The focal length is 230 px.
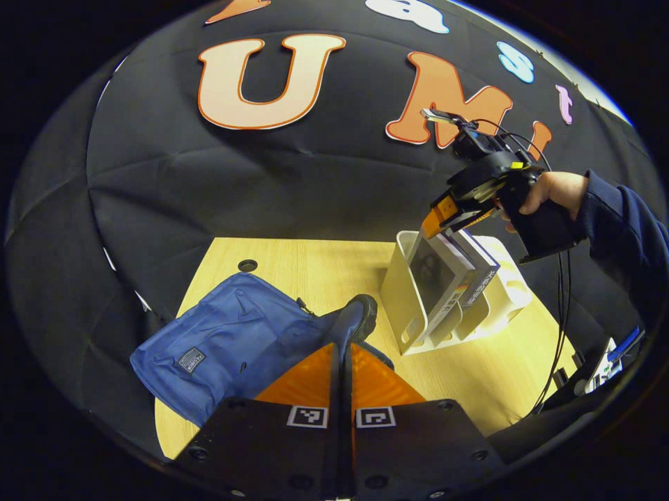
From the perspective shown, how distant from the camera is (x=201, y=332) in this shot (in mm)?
290

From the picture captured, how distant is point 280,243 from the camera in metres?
0.687

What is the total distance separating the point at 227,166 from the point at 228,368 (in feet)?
1.673

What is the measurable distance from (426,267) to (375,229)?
1.071 feet

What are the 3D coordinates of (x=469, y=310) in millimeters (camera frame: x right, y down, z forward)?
(313, 156, 430)

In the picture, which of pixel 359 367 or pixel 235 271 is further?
pixel 235 271

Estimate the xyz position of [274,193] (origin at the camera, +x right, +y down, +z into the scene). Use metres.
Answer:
(-0.162, -0.179, 0.574)

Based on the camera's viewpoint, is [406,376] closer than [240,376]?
No

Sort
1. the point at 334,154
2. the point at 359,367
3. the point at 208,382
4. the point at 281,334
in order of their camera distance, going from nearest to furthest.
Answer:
the point at 359,367, the point at 208,382, the point at 281,334, the point at 334,154

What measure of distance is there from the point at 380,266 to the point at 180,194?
638 mm

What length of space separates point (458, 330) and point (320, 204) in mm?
533

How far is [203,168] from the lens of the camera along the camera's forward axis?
18.28 inches

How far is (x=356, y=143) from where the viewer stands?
488mm

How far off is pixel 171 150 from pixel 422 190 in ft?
2.327

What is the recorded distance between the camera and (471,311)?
0.423 m

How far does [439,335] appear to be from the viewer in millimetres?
413

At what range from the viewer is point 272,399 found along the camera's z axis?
0.073 meters

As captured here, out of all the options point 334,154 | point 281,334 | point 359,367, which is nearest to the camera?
point 359,367

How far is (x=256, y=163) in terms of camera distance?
499mm

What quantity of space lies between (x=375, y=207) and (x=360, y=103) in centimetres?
34.3

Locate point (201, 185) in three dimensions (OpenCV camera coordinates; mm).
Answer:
(-359, -203, 500)

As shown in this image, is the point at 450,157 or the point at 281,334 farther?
the point at 450,157

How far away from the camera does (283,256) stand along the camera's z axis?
64.0 cm
